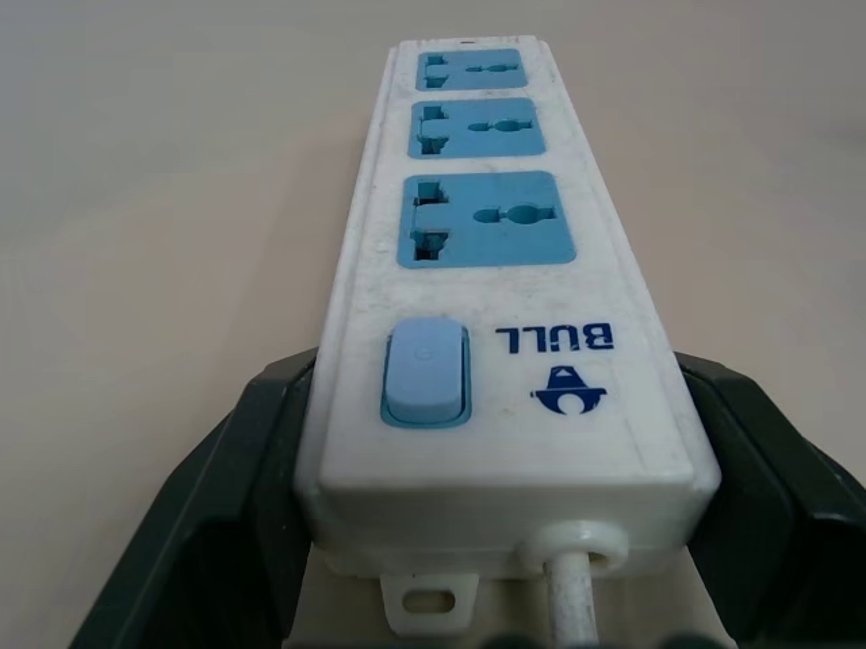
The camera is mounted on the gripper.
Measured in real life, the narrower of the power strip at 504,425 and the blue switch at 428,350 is the blue switch.
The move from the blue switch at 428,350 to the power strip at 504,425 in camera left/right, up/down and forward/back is 1.0 cm right, 1.0 cm down and 0.6 cm back.
